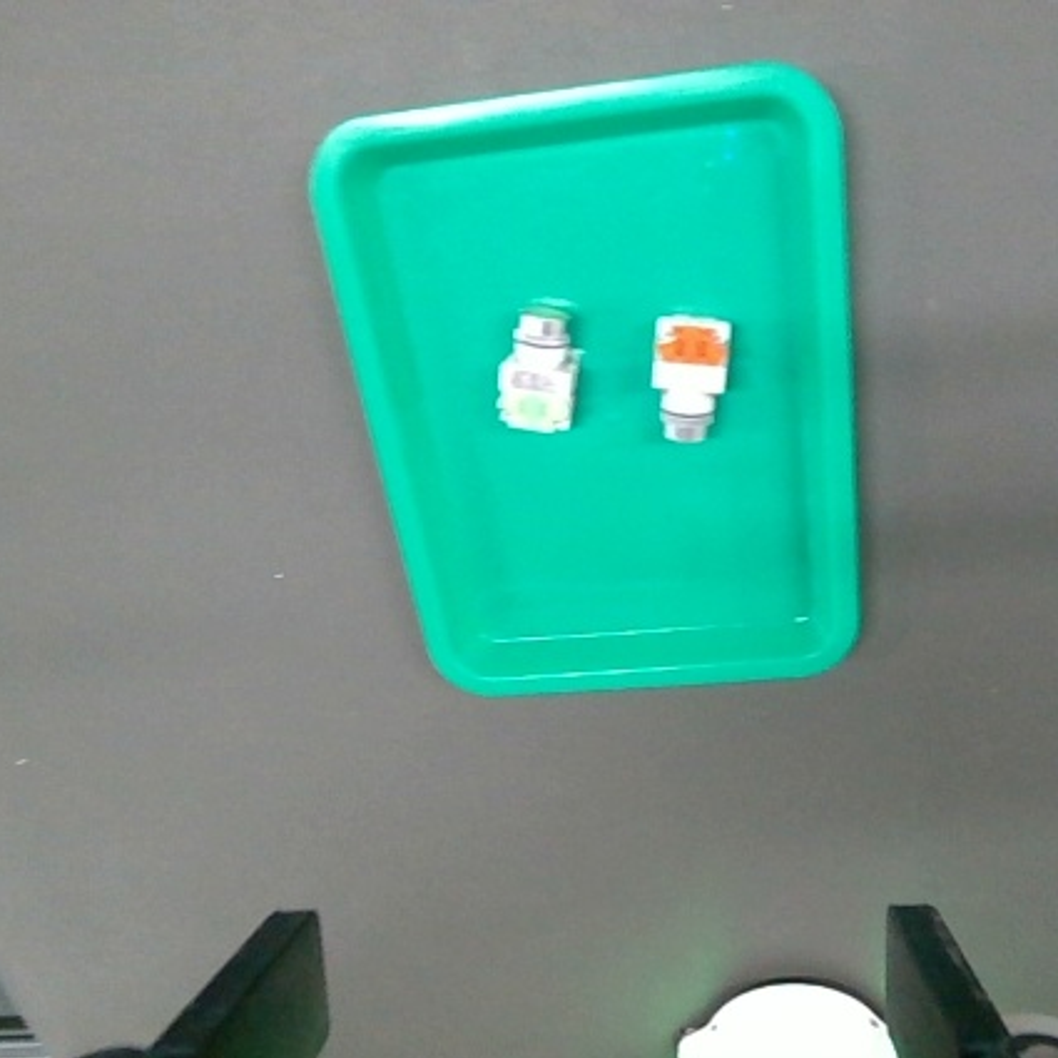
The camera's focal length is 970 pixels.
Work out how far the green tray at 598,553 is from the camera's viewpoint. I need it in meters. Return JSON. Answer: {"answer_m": 0.598}
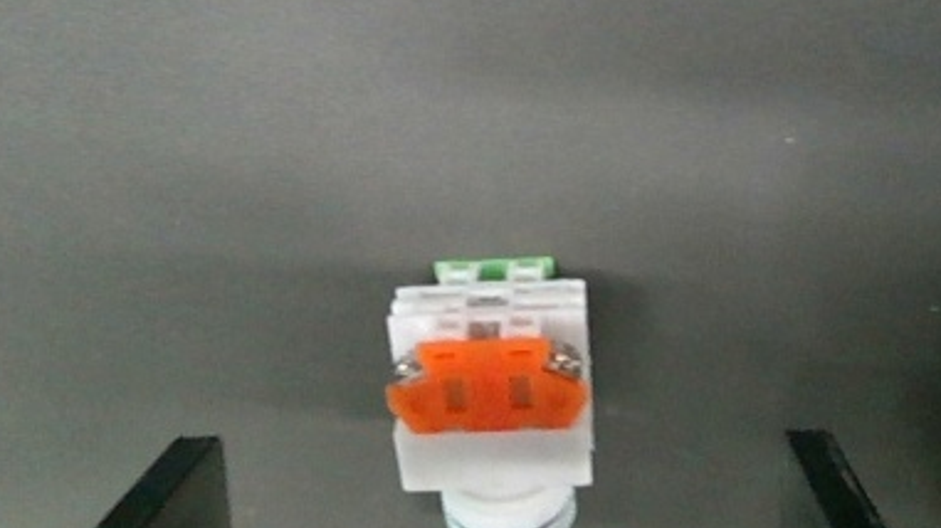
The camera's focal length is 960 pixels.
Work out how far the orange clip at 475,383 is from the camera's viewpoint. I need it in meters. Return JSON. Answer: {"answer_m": 0.179}
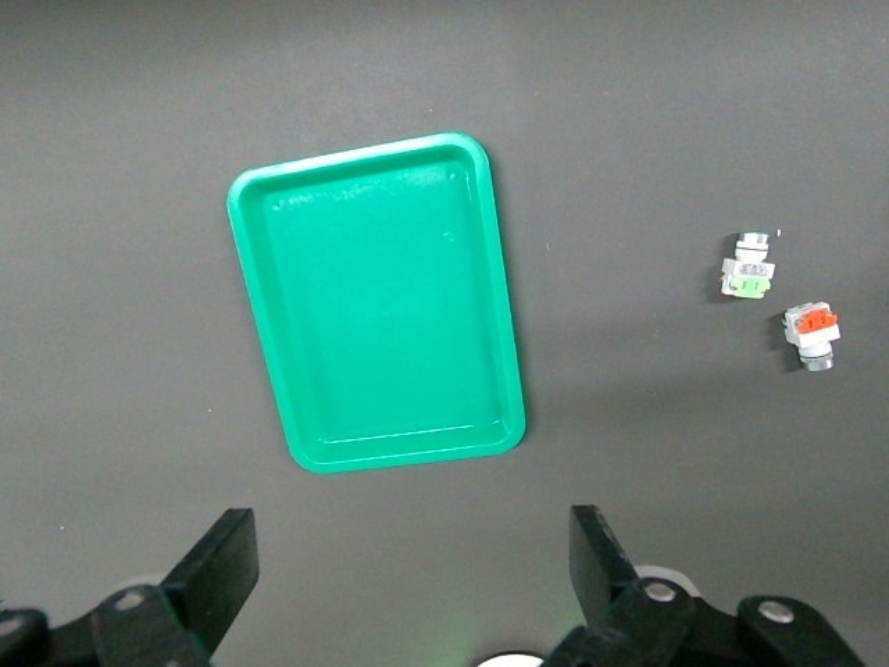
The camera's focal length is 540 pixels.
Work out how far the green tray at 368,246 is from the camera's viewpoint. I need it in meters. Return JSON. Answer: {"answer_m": 0.565}
